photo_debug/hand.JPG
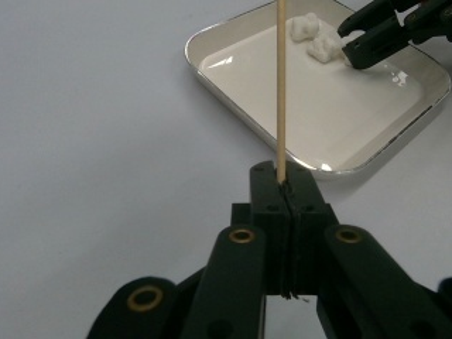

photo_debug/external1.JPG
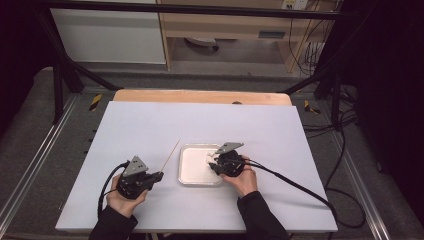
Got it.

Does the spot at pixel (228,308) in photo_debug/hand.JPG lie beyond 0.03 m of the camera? Yes.
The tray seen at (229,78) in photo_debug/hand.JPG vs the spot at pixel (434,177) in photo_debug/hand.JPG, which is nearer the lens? The spot at pixel (434,177) in photo_debug/hand.JPG.
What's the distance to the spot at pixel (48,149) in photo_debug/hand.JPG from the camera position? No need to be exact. 0.19 m.
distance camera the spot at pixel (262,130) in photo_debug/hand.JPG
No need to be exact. 0.18 m.
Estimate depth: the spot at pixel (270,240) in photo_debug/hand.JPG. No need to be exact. 0.08 m.
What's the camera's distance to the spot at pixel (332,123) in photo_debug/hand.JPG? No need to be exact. 0.20 m.
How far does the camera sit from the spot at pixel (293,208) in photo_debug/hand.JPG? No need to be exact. 0.08 m.
